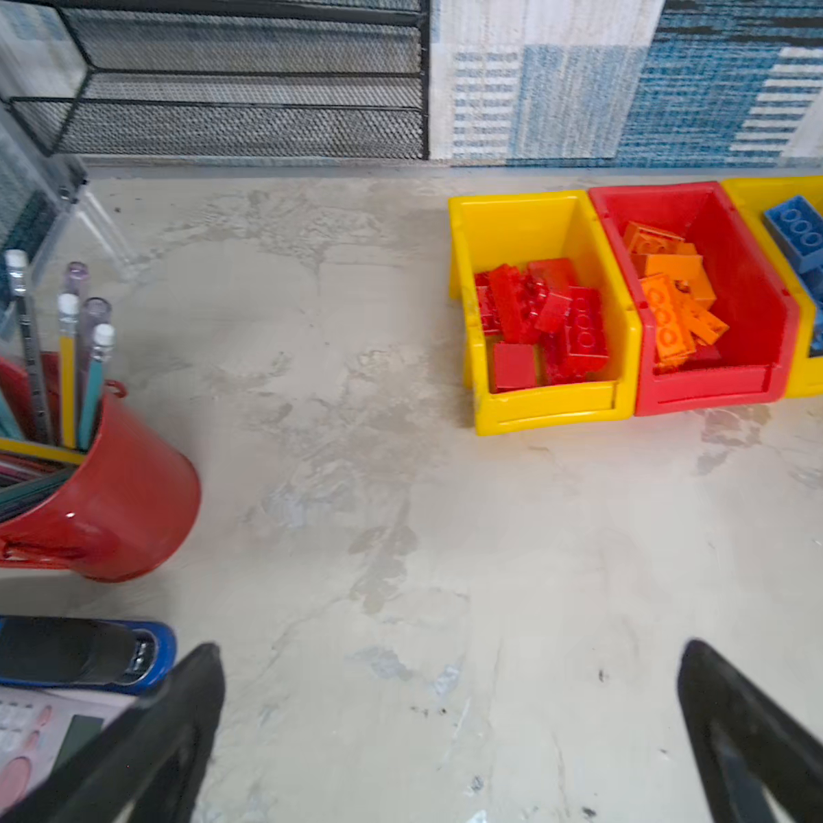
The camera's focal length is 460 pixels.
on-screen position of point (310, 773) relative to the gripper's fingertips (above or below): below
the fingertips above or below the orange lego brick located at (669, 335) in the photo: below
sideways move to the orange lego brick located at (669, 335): 7 in to the right
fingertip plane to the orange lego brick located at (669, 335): 11 in
